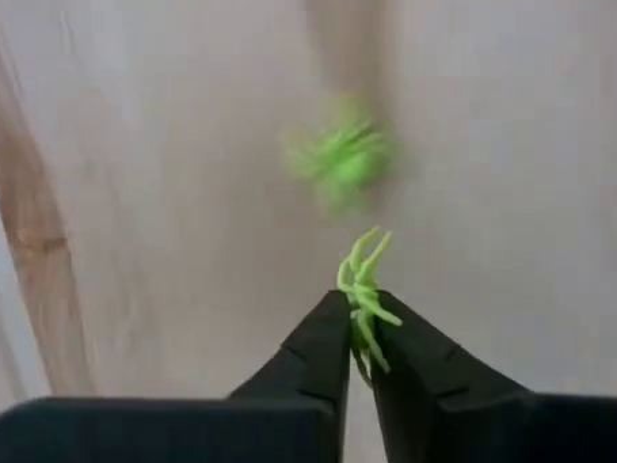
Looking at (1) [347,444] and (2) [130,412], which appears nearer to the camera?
(2) [130,412]

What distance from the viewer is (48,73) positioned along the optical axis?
11.9 cm

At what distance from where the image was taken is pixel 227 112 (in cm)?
12.4

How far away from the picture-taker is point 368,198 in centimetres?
12.9

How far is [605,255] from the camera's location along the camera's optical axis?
5.39 inches

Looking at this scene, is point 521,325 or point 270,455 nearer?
point 270,455

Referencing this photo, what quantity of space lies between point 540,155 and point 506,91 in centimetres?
2.2

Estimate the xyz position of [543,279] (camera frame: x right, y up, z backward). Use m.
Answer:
(0.074, -0.015, -0.136)

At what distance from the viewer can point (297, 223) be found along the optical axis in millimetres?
128

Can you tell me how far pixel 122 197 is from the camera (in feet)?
0.407

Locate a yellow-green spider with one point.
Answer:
[361, 291]

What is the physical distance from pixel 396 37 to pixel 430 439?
0.106 meters

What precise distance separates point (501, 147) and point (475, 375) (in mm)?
88

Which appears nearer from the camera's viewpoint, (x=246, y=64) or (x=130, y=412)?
(x=130, y=412)

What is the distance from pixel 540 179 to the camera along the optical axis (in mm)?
133

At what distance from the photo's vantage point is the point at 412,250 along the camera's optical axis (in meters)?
0.132

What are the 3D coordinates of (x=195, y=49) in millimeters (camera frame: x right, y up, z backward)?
(-31, 50, -121)

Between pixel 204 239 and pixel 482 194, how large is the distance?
0.275 ft
